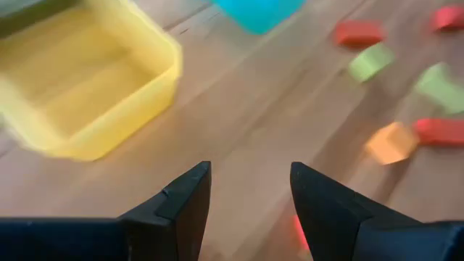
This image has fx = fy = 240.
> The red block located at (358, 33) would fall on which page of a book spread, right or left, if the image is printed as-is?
right
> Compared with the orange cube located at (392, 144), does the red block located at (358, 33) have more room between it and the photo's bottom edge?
yes
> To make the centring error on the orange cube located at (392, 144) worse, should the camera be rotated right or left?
left
